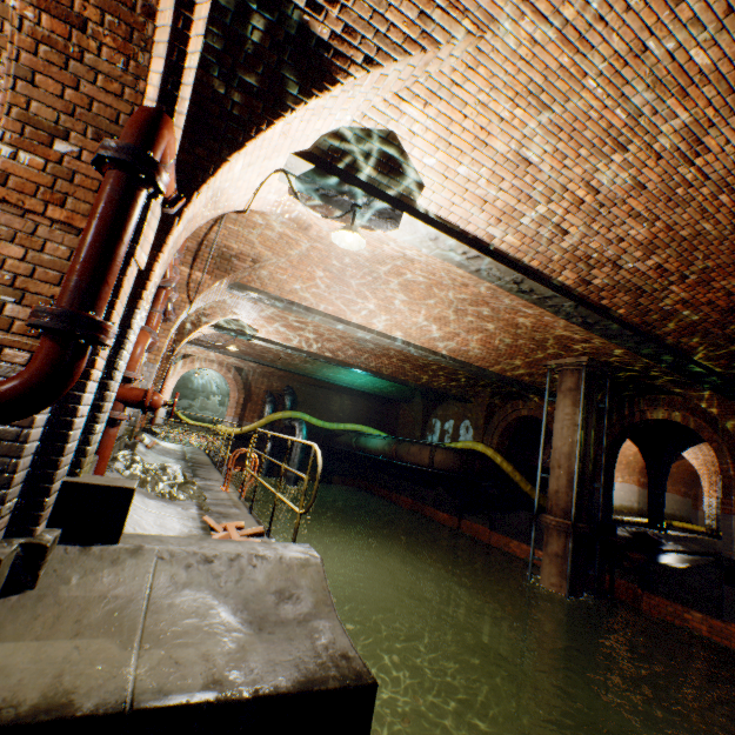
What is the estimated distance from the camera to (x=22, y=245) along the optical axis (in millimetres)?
2469

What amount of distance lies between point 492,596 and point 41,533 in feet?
46.1

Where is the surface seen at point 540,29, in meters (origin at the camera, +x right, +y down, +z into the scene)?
(1.35, -2.63, 2.90)

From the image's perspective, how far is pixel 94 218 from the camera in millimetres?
2094

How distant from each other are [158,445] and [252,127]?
34.2ft

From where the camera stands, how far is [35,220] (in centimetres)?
251

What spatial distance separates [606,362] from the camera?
33.0 feet

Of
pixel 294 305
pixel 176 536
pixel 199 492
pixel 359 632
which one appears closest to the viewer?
pixel 176 536

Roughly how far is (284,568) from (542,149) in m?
4.86

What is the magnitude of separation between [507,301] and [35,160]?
22.5 ft

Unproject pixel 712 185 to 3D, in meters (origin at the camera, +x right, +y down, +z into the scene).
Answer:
(3.68, -1.95, 3.97)

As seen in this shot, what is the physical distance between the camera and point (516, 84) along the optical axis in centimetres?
332

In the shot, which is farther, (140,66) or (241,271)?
(241,271)

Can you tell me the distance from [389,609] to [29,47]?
59.4ft

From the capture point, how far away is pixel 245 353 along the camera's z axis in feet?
58.9

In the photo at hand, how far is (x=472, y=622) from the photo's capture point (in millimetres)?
13737

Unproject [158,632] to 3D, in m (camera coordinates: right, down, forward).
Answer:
(-1.37, 1.73, 2.49)

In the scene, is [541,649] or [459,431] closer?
[541,649]

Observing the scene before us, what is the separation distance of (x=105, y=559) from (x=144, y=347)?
8.97 ft

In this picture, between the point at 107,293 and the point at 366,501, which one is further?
the point at 366,501

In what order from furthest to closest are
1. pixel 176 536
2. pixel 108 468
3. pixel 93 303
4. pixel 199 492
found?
pixel 199 492 → pixel 108 468 → pixel 176 536 → pixel 93 303

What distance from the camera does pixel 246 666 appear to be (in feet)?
7.83

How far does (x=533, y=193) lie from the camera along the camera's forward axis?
14.5ft
